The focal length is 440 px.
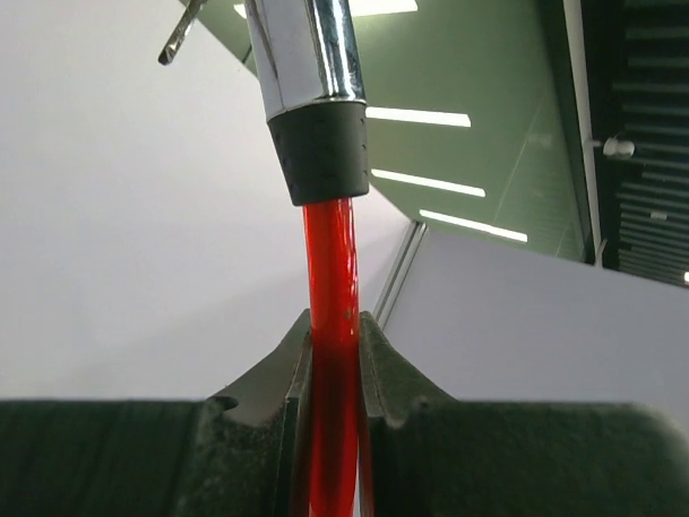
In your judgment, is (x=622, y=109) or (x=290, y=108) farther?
(x=622, y=109)

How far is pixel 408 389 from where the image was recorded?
0.268 ft

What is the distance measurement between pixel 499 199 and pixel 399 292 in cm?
92.1

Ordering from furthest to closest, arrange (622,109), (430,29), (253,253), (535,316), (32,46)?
(622,109) → (430,29) → (535,316) → (253,253) → (32,46)

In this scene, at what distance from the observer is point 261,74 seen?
0.341 ft

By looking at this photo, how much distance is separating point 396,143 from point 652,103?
117.6cm

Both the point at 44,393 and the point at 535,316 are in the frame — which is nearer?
the point at 44,393

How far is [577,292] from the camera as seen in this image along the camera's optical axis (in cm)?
73.8

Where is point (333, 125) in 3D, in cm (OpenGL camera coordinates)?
(-0.3, 3.0, -10.1)

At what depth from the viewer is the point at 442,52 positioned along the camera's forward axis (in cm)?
116.8

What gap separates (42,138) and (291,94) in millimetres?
395

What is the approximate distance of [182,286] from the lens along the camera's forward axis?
20.81 inches

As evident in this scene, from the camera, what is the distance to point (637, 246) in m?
2.811

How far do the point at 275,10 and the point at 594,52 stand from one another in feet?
6.308

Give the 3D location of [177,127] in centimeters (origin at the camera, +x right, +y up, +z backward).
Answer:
(-18.4, 14.4, -48.3)

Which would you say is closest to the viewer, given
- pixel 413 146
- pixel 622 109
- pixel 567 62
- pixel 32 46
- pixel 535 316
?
pixel 32 46

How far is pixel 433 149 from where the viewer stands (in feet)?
4.668

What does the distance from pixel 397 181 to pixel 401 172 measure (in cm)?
3.2

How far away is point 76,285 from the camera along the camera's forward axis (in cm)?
43.5

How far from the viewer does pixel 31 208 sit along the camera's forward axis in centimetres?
39.4

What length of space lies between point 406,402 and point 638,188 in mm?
2817

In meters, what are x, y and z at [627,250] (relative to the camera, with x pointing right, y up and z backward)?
(1.905, 0.054, -2.922)
